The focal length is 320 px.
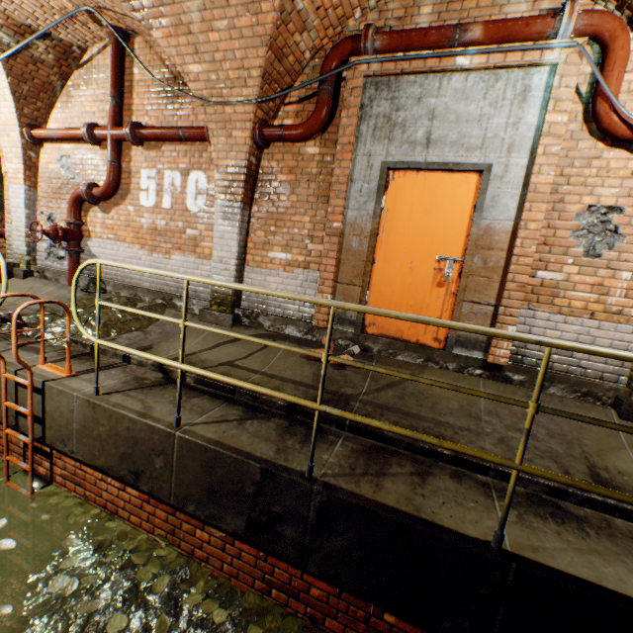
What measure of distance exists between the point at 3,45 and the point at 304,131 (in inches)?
204

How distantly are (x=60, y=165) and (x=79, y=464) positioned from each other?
580 centimetres

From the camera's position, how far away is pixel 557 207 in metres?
3.46

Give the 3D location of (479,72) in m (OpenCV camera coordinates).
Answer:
(1.80, -2.70, 3.51)

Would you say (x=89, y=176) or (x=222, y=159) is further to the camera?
(x=89, y=176)

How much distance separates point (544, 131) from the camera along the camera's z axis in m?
3.30

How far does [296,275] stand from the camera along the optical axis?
4.63m

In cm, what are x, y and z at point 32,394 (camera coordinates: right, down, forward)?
(-282, 77, 314)

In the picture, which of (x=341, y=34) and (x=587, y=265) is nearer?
(x=587, y=265)

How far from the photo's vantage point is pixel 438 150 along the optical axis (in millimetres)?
3732

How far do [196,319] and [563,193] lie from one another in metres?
5.03

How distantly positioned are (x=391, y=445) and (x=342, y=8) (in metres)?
4.90

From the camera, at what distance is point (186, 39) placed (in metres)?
3.92

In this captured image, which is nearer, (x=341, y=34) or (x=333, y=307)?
(x=333, y=307)

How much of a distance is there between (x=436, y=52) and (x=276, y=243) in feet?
9.57

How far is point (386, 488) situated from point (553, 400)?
2394mm

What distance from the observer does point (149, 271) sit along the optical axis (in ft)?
8.71

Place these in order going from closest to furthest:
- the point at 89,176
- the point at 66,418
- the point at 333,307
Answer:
the point at 333,307, the point at 66,418, the point at 89,176

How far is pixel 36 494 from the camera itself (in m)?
3.31

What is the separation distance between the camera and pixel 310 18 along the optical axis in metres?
3.68

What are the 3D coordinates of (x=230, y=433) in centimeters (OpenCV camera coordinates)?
(-74, 102, 276)

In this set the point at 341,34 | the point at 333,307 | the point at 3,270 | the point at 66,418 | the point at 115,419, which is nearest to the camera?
the point at 333,307

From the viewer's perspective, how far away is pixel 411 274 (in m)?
4.01
